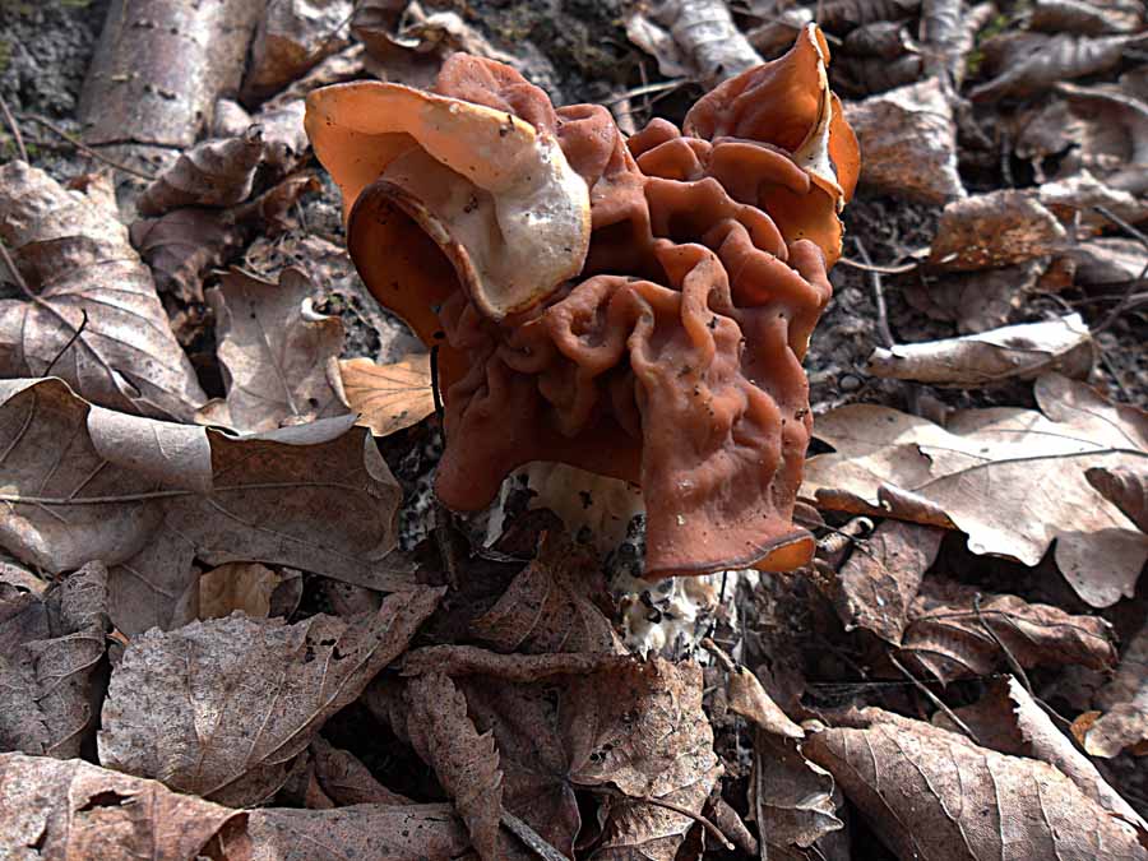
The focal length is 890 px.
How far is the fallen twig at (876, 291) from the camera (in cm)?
36.7
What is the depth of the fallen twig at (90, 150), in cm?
48.5
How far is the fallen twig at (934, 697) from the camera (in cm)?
22.6
